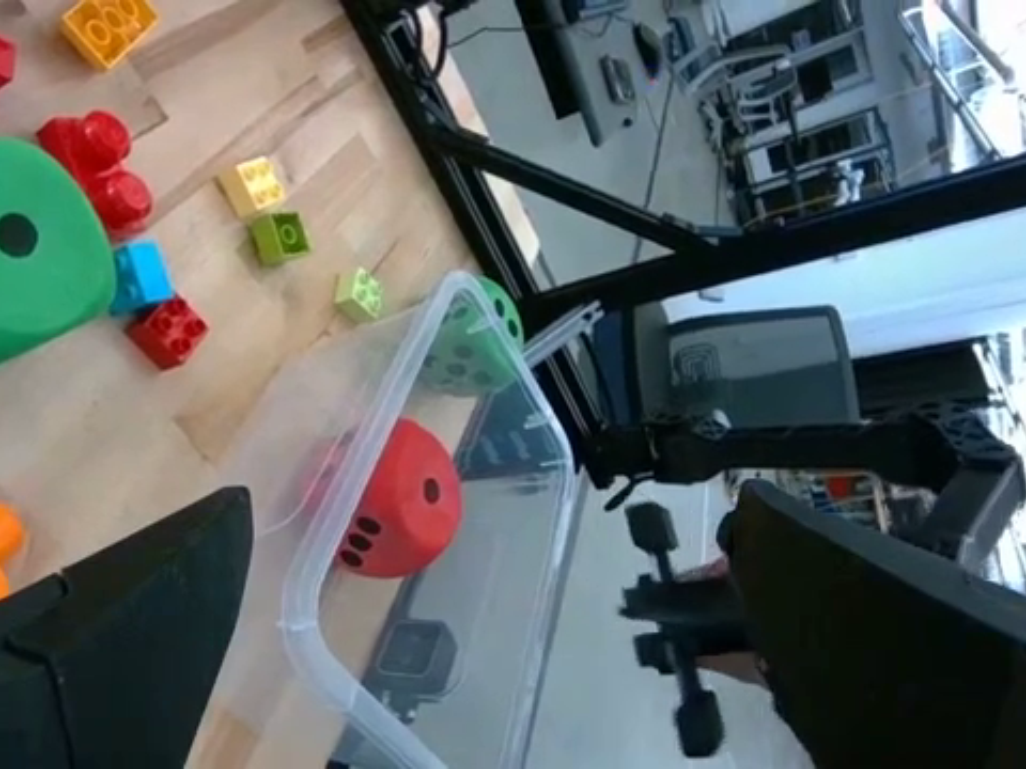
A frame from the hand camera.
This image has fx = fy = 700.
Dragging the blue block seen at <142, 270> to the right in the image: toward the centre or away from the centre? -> toward the centre
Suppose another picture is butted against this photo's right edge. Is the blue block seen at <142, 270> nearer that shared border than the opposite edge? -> no
